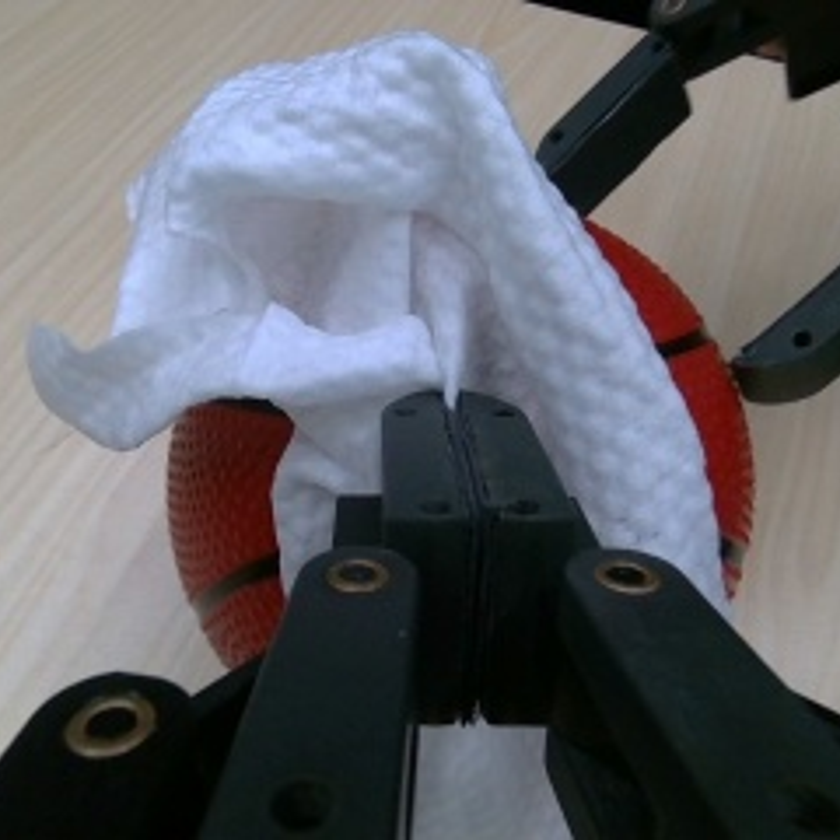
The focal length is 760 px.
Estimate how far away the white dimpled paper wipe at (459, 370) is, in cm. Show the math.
Actual size ~ 9.6 cm
Endpoints: (159, 159), (720, 554)
Size in the image = sqrt((720 - 159)**2 + (554 - 159)**2) = 686 px
Distance = focal length * actual size / size in the image = 760 * 9.6 / 686 = 10.6 cm
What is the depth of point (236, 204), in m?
0.11
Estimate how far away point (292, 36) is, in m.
0.40
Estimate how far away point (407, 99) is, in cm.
9.9
